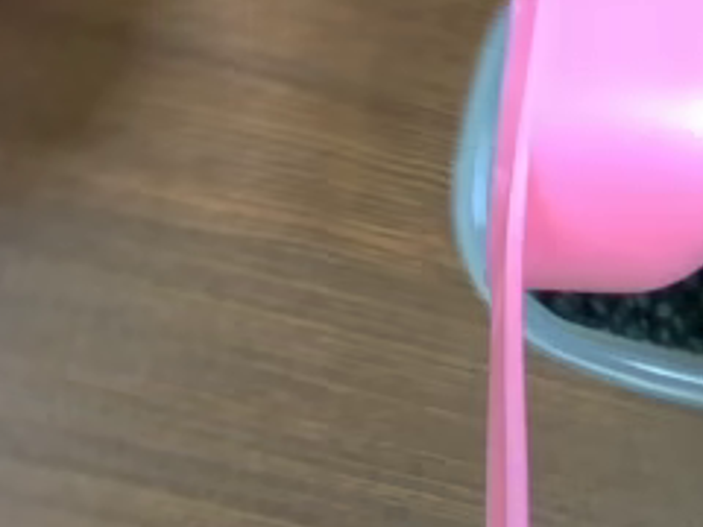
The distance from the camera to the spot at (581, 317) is 279 mm.
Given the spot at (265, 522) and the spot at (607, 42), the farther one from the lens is the spot at (265, 522).
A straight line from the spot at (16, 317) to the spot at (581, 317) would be 172 mm long.
